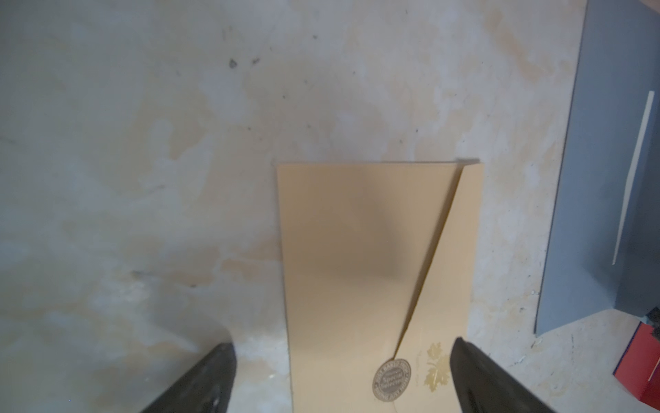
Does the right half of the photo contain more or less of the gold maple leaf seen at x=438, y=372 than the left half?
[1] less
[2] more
2
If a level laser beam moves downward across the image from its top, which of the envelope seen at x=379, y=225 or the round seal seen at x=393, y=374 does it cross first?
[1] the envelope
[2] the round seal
1
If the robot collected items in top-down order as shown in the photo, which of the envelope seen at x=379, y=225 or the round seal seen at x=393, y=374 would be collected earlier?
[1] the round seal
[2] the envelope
2
